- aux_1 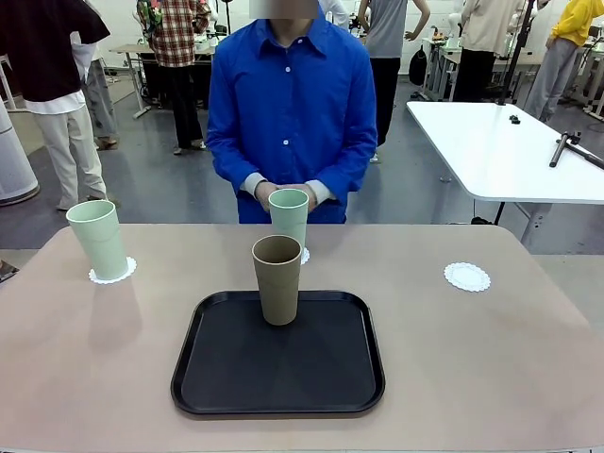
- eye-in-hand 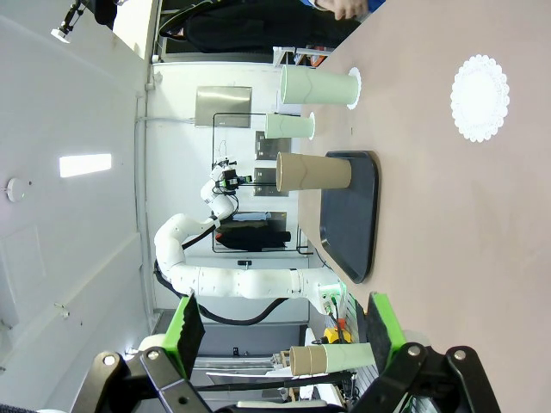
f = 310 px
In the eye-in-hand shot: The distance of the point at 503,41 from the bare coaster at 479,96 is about 7 cm.
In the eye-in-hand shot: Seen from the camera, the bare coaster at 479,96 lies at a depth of 27 cm.
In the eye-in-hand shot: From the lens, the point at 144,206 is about 417 cm away.
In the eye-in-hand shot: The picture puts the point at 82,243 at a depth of 252 cm.
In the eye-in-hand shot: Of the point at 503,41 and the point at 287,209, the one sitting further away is the point at 287,209.
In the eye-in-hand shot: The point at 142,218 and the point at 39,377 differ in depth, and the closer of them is the point at 39,377.
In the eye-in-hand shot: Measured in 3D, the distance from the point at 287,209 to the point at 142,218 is 209 cm.
